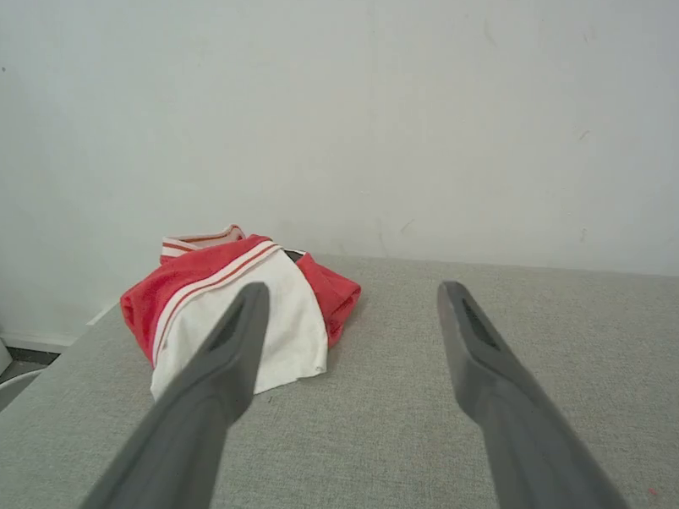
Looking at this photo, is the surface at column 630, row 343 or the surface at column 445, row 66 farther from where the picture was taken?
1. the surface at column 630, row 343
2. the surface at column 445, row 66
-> 2
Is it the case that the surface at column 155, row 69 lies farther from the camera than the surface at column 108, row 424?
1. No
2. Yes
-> 2
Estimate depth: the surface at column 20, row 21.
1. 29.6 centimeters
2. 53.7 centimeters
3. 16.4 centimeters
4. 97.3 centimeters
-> 2
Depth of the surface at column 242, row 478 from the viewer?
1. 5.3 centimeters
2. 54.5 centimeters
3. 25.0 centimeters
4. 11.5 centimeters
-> 3
